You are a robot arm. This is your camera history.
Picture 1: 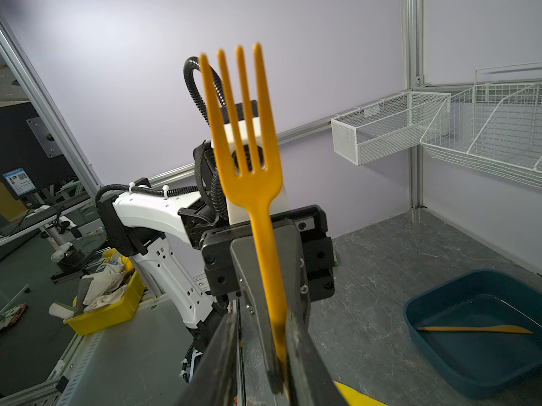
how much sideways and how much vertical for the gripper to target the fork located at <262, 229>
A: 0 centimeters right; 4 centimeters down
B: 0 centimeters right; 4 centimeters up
B
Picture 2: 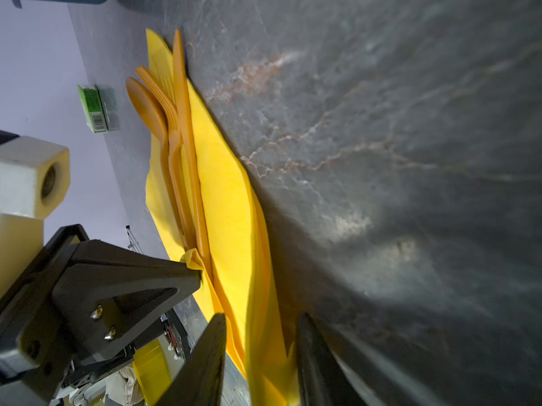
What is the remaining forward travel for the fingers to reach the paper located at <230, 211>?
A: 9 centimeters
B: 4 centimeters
B
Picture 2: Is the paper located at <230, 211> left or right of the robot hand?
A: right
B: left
B
